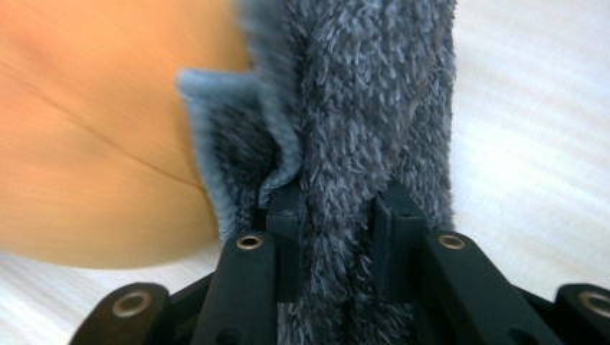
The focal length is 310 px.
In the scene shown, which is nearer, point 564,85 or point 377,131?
point 377,131

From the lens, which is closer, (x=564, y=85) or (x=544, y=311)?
(x=544, y=311)

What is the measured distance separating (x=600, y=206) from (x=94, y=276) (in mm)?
228

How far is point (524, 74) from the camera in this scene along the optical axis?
0.541 ft

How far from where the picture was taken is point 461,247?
0.068 metres

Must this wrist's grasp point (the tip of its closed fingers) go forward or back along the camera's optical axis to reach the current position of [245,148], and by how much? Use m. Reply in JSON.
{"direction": "back", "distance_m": 0.020}

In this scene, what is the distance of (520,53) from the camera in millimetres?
169

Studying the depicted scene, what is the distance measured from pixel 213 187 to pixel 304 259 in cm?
3.4

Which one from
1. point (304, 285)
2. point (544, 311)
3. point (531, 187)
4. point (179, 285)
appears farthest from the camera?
point (531, 187)

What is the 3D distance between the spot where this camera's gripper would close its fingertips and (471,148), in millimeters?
85

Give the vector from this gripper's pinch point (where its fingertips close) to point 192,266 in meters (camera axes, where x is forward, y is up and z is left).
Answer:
(0.011, -0.031, 0.053)

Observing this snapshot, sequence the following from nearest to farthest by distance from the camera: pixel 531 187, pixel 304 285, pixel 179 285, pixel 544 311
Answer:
pixel 544 311, pixel 304 285, pixel 179 285, pixel 531 187

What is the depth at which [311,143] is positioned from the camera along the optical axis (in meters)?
0.085

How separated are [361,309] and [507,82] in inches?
5.79

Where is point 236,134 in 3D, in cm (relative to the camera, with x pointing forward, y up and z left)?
(9.1, 1.1, 2.0)

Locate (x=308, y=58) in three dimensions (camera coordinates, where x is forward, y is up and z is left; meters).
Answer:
(0.084, 0.031, -0.001)

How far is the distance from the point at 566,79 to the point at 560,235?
84 mm

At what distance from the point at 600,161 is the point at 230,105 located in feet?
0.573

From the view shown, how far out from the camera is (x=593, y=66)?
0.165 m

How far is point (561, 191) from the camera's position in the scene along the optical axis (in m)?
0.145

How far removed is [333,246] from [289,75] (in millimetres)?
48

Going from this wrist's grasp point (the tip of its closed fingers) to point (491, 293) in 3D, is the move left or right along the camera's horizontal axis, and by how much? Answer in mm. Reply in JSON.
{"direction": "right", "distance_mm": 23}

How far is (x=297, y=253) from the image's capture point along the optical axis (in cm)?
7.4

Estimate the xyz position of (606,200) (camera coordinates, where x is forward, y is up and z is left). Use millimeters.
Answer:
(143, -13, -139)

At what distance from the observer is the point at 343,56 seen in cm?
7.9

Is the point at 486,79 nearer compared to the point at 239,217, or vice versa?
the point at 239,217

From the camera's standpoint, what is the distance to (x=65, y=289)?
0.443ft
